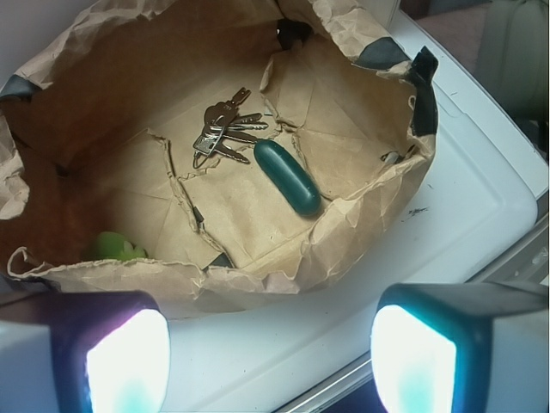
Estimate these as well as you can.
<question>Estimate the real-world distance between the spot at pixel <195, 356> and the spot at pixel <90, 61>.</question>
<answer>23.1 cm.</answer>
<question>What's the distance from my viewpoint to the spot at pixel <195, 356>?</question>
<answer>20.7 cm.</answer>
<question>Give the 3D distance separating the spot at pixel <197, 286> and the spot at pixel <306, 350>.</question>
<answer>13.4 cm.</answer>
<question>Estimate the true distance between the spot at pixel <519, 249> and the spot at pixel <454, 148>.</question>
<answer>9.3 cm.</answer>
